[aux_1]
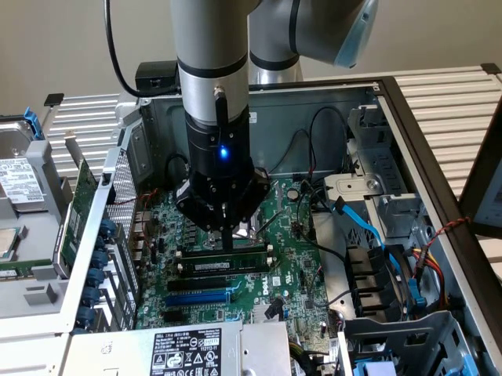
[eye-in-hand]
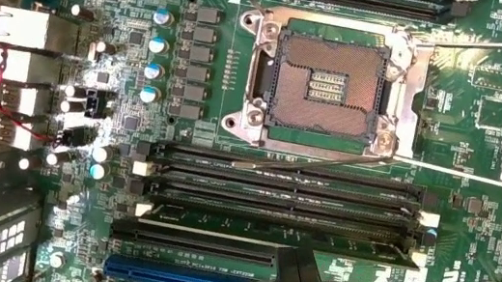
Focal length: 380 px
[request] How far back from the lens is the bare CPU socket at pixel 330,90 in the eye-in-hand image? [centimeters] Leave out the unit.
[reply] 20.5
